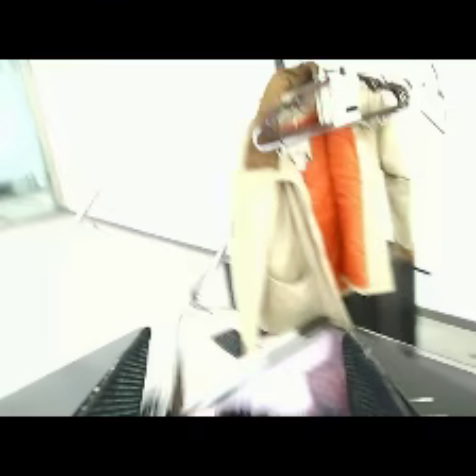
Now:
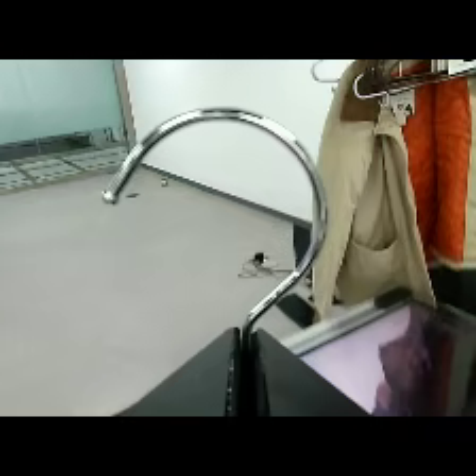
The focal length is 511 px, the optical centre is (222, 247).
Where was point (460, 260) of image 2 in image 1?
[367, 286]
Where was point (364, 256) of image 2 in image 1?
[282, 289]
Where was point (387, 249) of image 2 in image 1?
[301, 282]
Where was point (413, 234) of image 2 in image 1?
[322, 267]
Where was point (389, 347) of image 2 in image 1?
[314, 371]
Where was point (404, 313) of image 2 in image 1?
[324, 339]
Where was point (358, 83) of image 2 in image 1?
[257, 138]
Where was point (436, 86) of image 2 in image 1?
[326, 135]
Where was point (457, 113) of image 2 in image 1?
[348, 157]
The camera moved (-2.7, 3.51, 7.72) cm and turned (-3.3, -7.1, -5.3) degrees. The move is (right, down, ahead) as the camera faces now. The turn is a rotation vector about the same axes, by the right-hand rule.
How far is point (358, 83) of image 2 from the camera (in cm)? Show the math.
In image 1: (257, 138)
Lens distortion: small
Without the rotation = (257, 138) rotated by (3.3, 7.1, 5.3) degrees = (334, 111)
Shift in y = 111 - 83 = 28 px
Pixels from centre = 111 - 247 = -136 px
Depth = (focal length · move down - pixels from centre · move ahead) / shift = (511 · 3.51 - (-136) · 7.72) / 28 = (1793.61 - (-1049.92)) / 28 = 2843.53 / 28 = 101.6 cm
